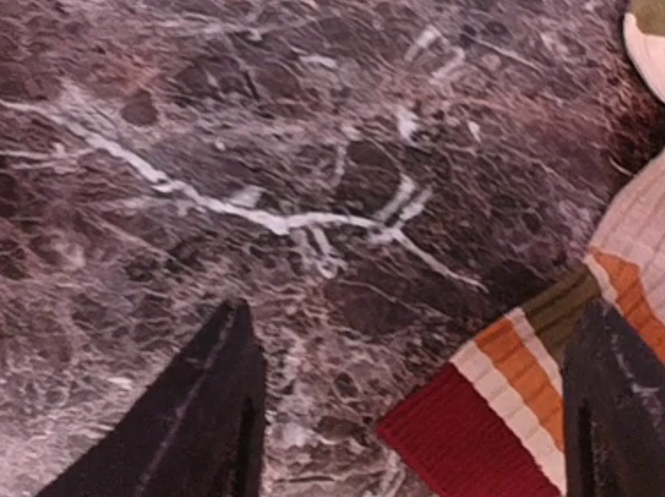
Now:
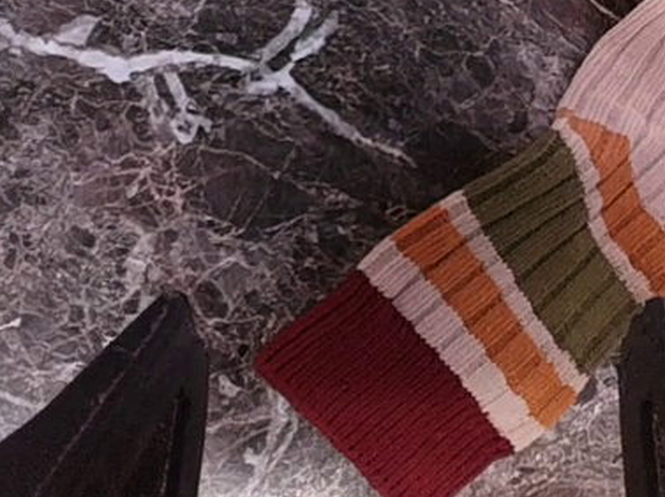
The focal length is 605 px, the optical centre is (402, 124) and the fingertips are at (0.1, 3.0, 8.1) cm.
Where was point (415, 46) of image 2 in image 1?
[486, 207]
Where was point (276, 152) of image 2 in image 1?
[391, 284]
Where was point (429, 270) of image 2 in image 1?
[499, 363]
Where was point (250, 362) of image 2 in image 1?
[373, 428]
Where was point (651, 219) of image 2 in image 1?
[659, 323]
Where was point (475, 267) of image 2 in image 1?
[530, 360]
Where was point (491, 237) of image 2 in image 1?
[541, 338]
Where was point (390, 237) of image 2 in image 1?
[472, 339]
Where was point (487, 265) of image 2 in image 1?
[539, 359]
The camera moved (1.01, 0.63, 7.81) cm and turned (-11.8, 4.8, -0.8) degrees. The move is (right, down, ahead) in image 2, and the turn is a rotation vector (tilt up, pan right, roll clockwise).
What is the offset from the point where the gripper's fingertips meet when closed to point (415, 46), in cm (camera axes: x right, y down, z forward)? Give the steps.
Match in image 1: (486, 207)
Lens distortion: too large to triangulate
Depth ~ 18.2 cm
Right of the camera = (x - centre x) * depth / focal length = (415 - 402) * 18.2 / 605 = 0.4 cm
Down from the camera = (y - centre y) * depth / focal length = (46 - 124) * 18.2 / 605 = -2.3 cm
From the fingertips = (right, down, depth) - fingertips = (0.4, -2.3, 18.2) - (0.1, 3.0, 8.1) = (0.3, -5.3, 10.1) cm
Is that point where the fingertips would close? no
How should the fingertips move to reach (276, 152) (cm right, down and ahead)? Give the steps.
Match in image 1: (391, 284)
Lens distortion: small
Without the rotation = (391, 284) rotated by (11.8, -4.8, 0.8) degrees = (340, 156)
Parallax in x = 340 - 276 = 64 px
Pixels from centre = 340 - 402 = -62 px
Depth = (focal length * move right - pixels from centre * move ahead) / parallax = (605 * 1.01 - (-62) * 7.81) / 64 = (611.05 - (-484.22)) / 64 = 1095.27 / 64 = 17.1 cm
Right of the camera = (x - centre x) * depth / focal length = (276 - 402) * 17.1 / 605 = -3.6 cm
Down from the camera = (y - centre y) * depth / focal length = (152 - 124) * 17.1 / 605 = 0.8 cm
From the fingertips = (right, down, depth) - fingertips = (-3.6, 0.8, 17.1) - (0.1, 3.0, 8.1) = (-3.7, -2.2, 9.0) cm
Is that point where the fingertips would close? no
